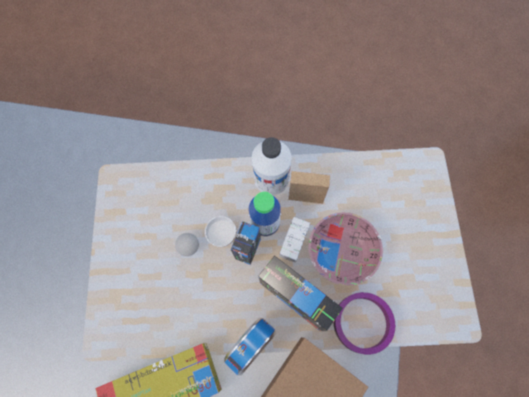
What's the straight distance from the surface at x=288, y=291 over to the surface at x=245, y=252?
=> ~9 cm
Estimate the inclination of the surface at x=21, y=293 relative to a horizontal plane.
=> ~0°
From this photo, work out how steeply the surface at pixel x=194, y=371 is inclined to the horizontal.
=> ~0°
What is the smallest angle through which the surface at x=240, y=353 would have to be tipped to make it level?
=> ~19°
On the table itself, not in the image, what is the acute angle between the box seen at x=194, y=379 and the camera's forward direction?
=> ~72°
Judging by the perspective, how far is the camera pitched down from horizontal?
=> ~71°
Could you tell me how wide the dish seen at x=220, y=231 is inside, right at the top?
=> ~5 cm
